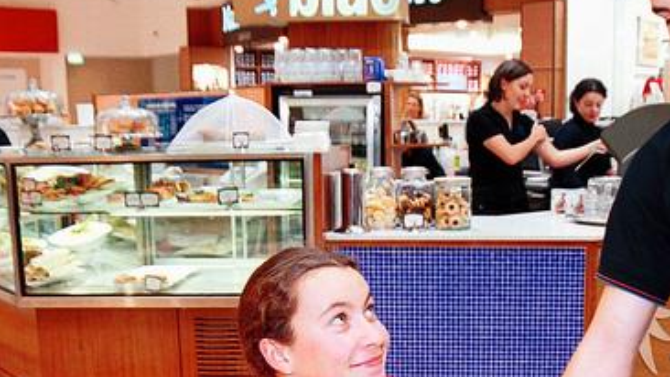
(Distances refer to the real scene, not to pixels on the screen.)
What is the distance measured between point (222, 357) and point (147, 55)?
13.5 metres

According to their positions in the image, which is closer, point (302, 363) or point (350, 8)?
point (302, 363)

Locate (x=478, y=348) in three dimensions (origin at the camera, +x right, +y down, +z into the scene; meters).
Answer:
(0.66, 0.74, 3.52)

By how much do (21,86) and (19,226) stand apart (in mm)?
13383

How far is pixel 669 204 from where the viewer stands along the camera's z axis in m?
1.19

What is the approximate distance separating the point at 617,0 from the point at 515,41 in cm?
416

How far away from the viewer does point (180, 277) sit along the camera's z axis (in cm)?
372

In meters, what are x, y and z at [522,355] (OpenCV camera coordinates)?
(0.86, 0.77, 3.48)

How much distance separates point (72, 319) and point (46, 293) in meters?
0.17

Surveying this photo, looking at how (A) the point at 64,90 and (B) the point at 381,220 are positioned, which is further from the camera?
(A) the point at 64,90

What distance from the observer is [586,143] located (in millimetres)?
4706

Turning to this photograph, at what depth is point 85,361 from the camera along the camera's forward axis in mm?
3847

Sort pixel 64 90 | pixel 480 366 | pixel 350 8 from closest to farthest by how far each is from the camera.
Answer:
pixel 480 366, pixel 350 8, pixel 64 90

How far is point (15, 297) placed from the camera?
12.5ft

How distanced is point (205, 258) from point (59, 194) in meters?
0.74

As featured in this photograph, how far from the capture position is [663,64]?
944 centimetres

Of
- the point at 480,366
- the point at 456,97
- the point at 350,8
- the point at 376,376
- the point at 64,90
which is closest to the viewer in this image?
the point at 376,376

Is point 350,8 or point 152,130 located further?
point 350,8

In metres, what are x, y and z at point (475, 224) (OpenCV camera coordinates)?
(0.69, 0.17, 3.73)

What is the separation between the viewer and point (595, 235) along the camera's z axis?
337cm

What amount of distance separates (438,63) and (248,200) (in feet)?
32.5

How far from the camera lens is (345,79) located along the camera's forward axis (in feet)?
17.3

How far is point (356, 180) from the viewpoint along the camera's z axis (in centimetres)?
364
